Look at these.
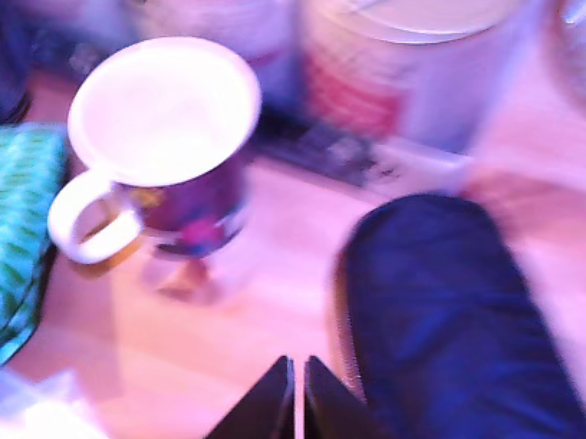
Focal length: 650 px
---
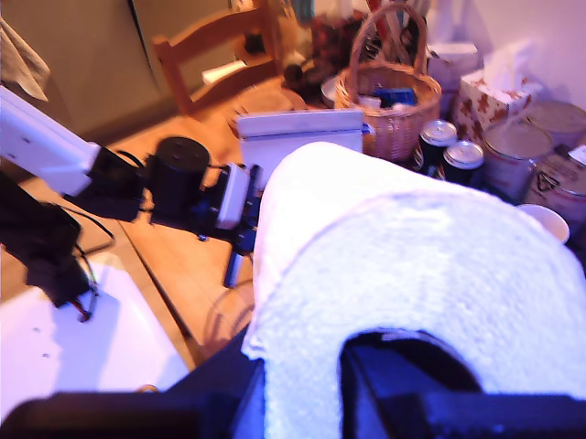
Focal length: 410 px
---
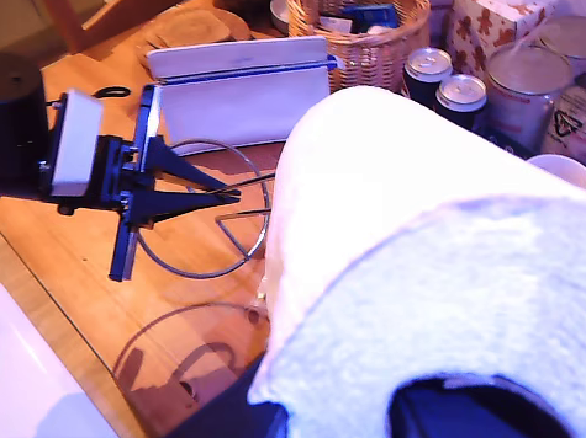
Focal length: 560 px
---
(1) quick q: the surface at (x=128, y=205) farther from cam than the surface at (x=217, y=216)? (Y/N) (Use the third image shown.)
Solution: N
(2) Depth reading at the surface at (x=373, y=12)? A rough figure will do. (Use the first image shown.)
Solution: around 11 inches
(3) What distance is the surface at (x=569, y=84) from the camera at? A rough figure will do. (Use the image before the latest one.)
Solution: around 28 inches
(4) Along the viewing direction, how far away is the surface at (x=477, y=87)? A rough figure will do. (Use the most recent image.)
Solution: around 26 inches
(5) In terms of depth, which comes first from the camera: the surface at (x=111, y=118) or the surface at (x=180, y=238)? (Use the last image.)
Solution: the surface at (x=180, y=238)
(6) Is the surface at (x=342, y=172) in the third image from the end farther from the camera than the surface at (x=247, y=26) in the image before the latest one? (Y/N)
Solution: N
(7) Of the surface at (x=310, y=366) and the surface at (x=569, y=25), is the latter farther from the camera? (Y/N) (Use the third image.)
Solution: Y
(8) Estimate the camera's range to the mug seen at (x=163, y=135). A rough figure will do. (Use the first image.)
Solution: around 11 inches
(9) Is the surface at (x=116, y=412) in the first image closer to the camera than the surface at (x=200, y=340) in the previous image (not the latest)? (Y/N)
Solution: Y
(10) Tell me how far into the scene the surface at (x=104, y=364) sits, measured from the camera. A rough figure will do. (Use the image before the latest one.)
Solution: around 23 inches
